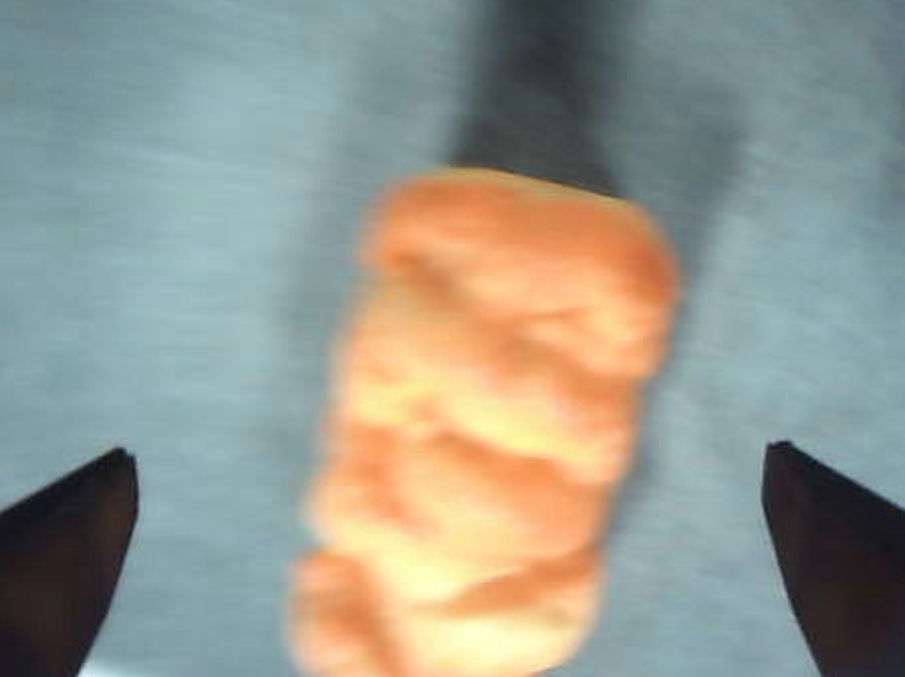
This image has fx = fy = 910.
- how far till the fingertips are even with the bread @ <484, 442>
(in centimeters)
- 2.3 centimeters
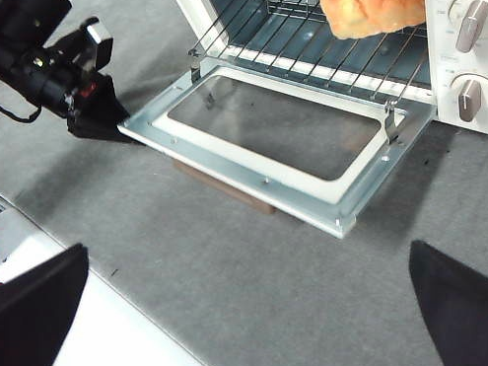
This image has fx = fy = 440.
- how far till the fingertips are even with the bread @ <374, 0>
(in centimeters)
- 27.8 centimeters
